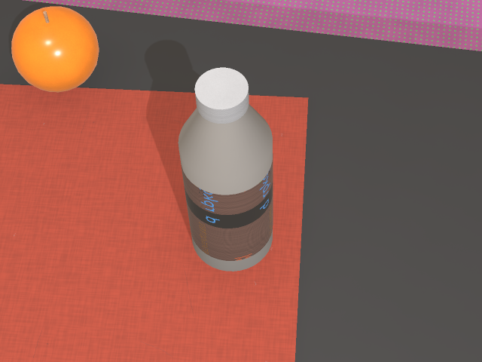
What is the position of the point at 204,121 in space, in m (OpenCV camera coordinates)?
(-0.021, -0.034, 0.531)

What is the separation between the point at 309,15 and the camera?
1983 mm

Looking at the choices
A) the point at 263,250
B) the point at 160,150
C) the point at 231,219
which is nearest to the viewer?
the point at 231,219

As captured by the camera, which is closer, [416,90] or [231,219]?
[231,219]

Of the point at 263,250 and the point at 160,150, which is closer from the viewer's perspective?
the point at 263,250

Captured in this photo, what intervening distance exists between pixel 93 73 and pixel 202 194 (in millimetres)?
222

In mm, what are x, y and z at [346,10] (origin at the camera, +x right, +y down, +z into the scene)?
(225, -362, 1988)

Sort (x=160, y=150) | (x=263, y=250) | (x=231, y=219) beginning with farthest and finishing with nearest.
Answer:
(x=160, y=150) → (x=263, y=250) → (x=231, y=219)

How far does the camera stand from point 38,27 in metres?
0.689

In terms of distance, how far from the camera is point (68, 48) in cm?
68.8

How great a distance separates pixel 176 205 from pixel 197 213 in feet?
0.266

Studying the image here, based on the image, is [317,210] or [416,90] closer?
[317,210]

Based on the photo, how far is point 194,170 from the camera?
1.802ft

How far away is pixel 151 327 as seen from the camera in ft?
2.031

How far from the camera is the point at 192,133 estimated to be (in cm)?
54.2

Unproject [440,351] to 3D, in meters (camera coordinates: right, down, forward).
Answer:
(0.130, 0.110, 0.606)

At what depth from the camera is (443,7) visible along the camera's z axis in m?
1.984

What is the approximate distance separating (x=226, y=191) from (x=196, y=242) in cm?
8.5

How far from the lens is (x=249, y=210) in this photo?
22.83 inches

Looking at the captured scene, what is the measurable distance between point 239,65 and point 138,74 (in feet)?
0.264

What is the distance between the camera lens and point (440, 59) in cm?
74.1

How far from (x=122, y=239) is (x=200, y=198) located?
0.108m

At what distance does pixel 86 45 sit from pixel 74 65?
0.68 inches
